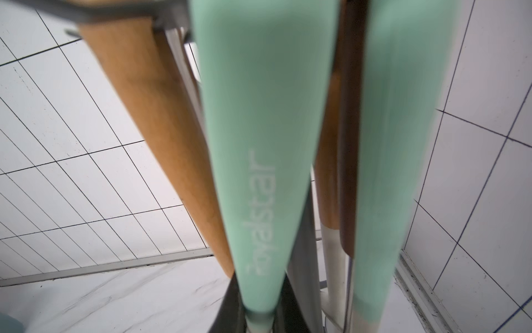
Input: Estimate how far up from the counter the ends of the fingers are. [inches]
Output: Around 11.7 inches
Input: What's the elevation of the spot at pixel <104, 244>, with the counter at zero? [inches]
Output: Around 2.2 inches
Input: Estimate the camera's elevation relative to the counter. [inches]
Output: Around 15.3 inches
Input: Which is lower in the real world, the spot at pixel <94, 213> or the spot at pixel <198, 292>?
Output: The spot at pixel <198, 292>
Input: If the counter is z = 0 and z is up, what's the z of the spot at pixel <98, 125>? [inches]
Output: Around 13.2 inches
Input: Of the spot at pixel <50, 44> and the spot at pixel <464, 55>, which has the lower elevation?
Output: The spot at pixel <464, 55>
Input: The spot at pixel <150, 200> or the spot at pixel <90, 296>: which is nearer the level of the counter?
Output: The spot at pixel <90, 296>
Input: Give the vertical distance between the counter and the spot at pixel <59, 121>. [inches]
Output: Around 14.0 inches
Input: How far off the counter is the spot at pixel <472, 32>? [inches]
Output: Around 13.7 inches
